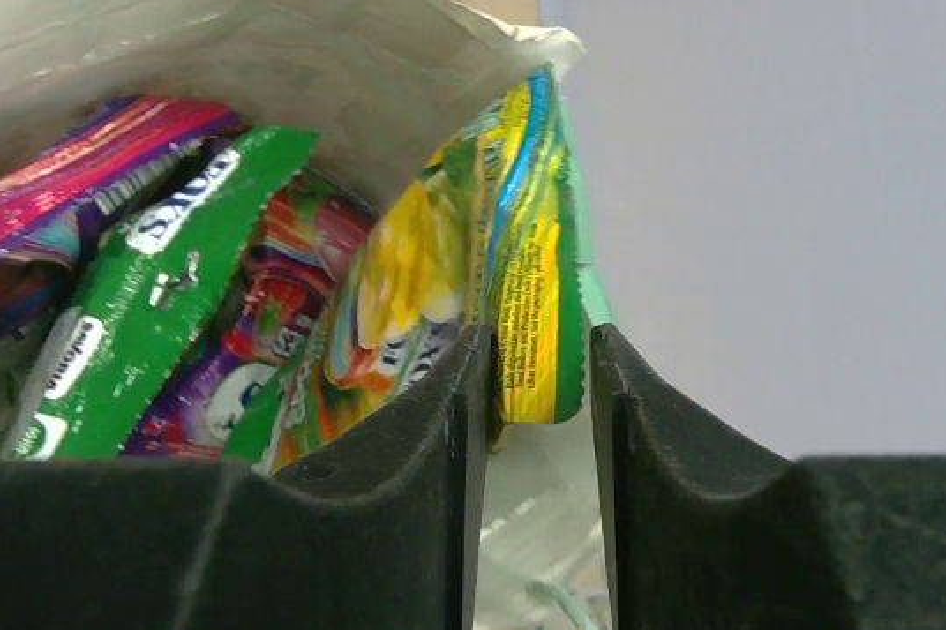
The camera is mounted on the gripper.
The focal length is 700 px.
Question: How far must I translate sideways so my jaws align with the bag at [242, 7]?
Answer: left: 8 cm

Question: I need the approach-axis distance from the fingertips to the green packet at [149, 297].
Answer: 3 cm

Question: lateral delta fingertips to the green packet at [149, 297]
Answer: left: 11 cm

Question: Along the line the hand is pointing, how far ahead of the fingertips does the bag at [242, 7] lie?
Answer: 9 cm

